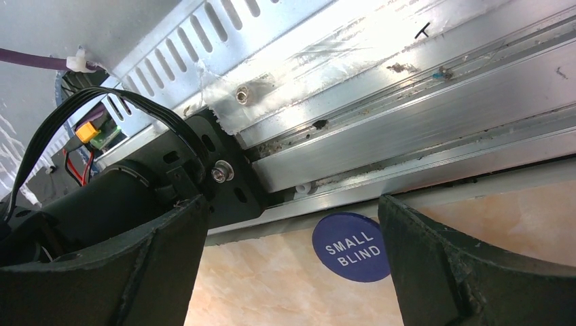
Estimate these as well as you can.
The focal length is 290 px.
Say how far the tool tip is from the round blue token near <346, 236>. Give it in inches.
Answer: Approximately 1.5 inches.
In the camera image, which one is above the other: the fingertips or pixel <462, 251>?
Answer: The fingertips.
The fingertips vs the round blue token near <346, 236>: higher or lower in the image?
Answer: Higher.
